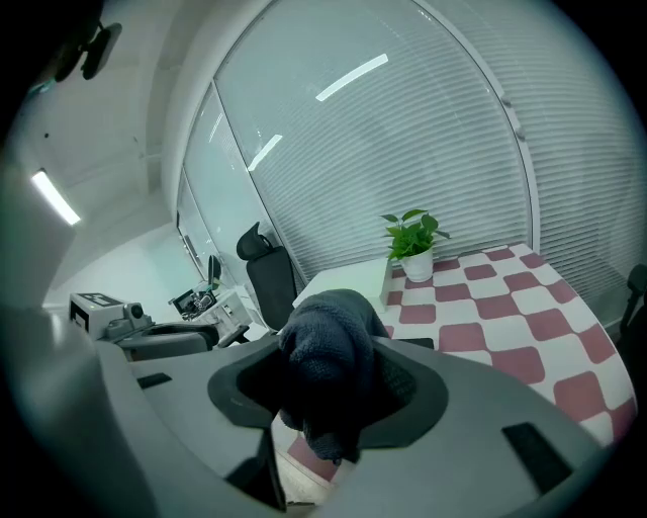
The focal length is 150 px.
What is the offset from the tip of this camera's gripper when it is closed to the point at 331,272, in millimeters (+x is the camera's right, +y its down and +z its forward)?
(34, 4, 530)

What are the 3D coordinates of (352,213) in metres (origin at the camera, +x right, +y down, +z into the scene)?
(0.111, -0.182, 0.594)

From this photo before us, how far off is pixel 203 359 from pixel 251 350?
0.089 ft

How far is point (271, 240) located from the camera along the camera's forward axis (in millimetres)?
890

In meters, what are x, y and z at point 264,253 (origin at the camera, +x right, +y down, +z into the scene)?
(-0.337, -0.031, 0.816)

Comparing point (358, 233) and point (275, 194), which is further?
point (275, 194)

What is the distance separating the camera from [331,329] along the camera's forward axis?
0.07 metres

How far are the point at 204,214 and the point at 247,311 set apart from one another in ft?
3.59

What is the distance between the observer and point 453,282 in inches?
13.03

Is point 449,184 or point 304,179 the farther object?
point 304,179

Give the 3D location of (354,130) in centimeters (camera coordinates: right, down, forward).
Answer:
(10.6, -45.9, 44.1)

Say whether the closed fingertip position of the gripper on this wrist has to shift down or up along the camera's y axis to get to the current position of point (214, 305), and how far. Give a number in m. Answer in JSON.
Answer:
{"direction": "down", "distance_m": 0.425}

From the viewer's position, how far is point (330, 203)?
624mm

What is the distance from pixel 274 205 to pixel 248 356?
83.5 cm

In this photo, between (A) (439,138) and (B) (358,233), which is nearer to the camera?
(A) (439,138)

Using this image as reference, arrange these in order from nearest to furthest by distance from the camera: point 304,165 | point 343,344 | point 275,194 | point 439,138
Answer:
point 343,344 → point 439,138 → point 304,165 → point 275,194

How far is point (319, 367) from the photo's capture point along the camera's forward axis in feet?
0.22

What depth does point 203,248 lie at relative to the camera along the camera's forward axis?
1.74 m

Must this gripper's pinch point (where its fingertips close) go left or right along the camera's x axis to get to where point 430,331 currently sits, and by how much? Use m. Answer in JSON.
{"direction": "right", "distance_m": 0.218}

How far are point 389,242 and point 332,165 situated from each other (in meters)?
0.38

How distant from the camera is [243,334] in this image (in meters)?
0.91

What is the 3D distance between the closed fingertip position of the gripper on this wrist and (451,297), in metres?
0.36

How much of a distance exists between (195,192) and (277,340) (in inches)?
76.32

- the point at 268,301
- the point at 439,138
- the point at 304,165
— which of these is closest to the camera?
the point at 439,138

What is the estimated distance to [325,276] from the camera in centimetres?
62.5

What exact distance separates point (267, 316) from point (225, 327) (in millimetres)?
1027

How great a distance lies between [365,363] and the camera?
0.07 meters
